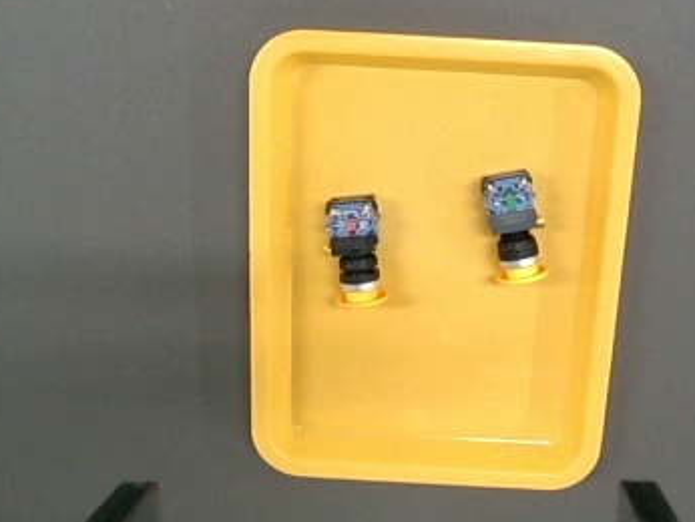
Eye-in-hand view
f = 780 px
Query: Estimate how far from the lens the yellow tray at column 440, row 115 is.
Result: 55.1 centimeters
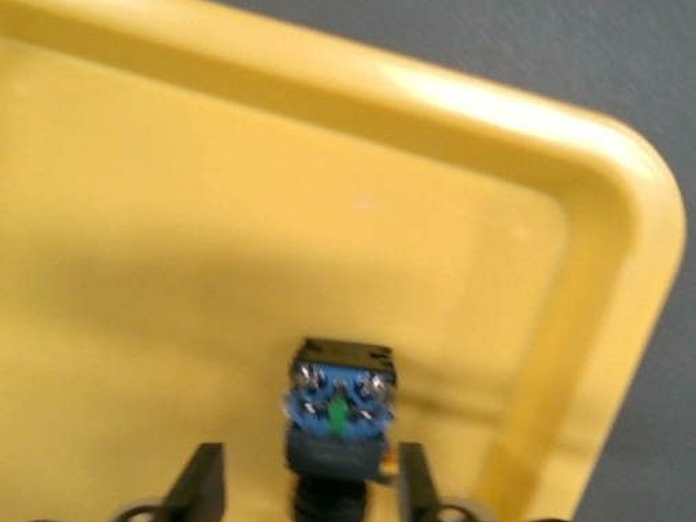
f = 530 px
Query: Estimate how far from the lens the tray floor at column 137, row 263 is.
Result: 19.5 centimeters
